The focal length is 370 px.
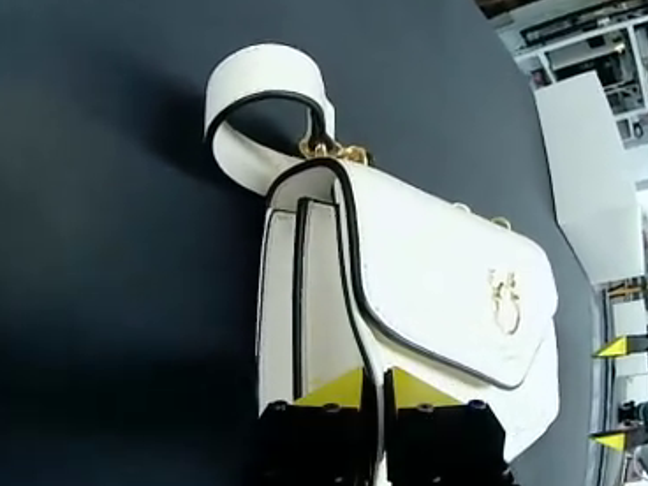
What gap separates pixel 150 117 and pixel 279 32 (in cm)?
9.1

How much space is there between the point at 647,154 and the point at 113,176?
476.8cm

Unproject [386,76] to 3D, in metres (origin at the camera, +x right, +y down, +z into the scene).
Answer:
(0.041, -0.115, 0.237)

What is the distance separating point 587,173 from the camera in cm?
50.3

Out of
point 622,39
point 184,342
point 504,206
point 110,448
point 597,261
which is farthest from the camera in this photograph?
point 622,39

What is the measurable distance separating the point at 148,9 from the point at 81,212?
0.296ft

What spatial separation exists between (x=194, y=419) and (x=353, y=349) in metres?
0.062

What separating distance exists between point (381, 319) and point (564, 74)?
3.926 m

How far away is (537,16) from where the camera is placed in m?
2.487

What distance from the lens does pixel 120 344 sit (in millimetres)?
103

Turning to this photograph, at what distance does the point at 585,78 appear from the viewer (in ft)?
1.831

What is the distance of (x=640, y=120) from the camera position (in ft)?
9.281

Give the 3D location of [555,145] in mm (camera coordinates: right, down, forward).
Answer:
(415, -180, 566)

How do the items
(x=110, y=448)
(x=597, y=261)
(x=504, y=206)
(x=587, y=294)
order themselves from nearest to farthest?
(x=110, y=448)
(x=504, y=206)
(x=597, y=261)
(x=587, y=294)

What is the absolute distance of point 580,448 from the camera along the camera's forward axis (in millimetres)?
505

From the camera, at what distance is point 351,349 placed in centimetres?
11.5

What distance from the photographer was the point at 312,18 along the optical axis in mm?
194

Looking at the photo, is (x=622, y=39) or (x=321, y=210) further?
(x=622, y=39)

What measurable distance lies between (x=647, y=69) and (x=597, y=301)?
3.156m

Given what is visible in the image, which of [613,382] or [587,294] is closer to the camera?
[587,294]

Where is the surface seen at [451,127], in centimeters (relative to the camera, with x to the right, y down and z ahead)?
(10.7, -9.9, 29.4)

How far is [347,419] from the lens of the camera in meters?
0.080
